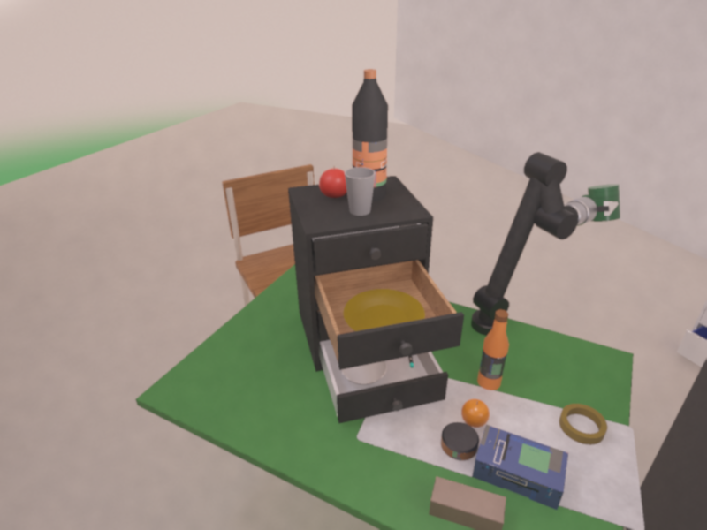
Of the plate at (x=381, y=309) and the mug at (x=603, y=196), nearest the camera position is the plate.
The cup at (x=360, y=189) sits 112.4 cm from the camera.
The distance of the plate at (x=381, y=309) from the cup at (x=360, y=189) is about 29.8 cm.
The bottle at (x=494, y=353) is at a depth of 119.1 cm.
